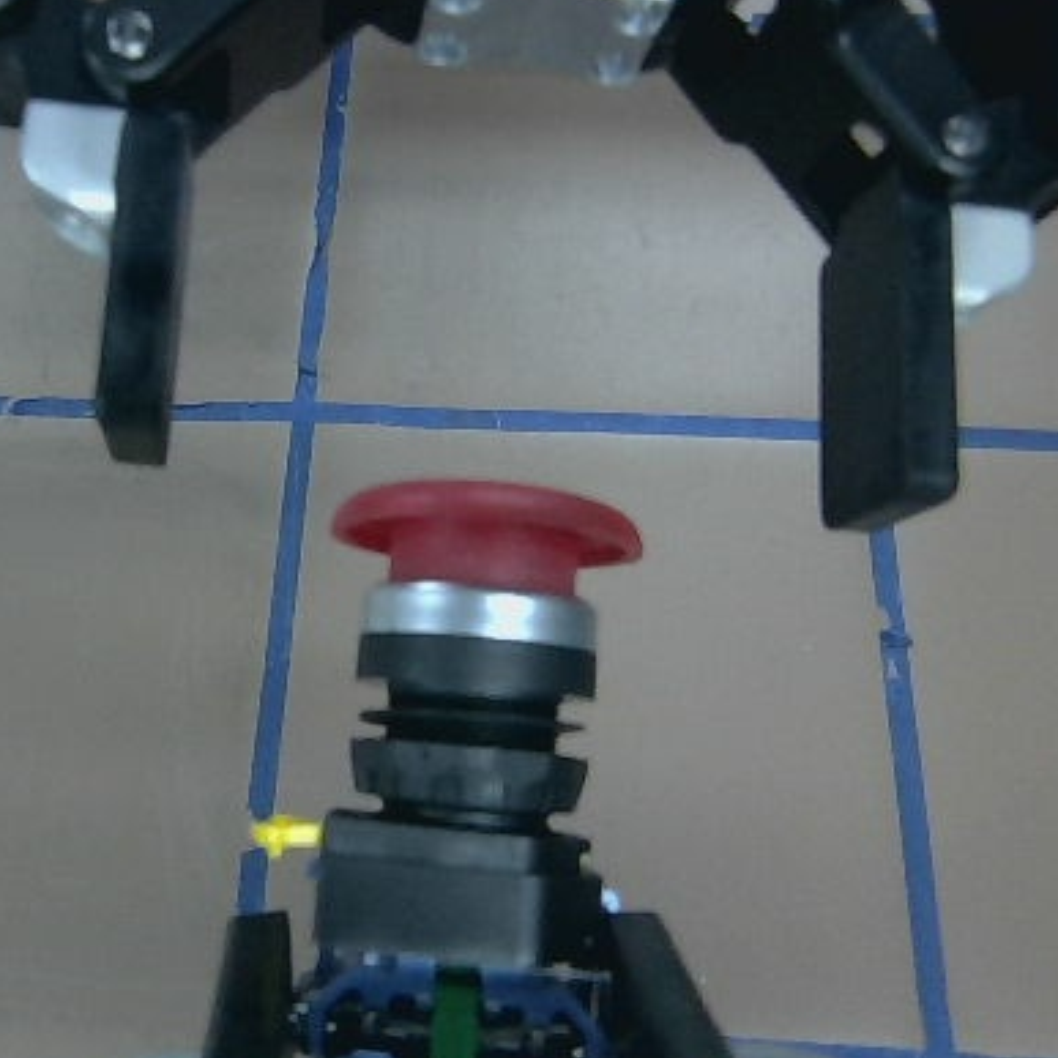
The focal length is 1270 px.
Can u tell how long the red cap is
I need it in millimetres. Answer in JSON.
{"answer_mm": 36}
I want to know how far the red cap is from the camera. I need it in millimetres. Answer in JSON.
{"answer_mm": 144}
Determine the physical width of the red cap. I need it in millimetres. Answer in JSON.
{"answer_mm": 12}
